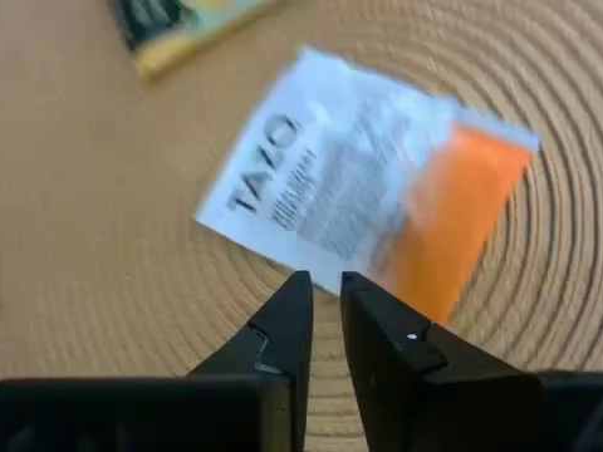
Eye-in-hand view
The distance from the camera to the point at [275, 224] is 12.3 cm.
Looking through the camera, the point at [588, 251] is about 10.8 cm away.
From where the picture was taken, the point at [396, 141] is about 11.6 cm away.
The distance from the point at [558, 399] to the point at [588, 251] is 9.0 cm.
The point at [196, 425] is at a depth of 3.4 cm.
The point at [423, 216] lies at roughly 11.0 cm from the camera.
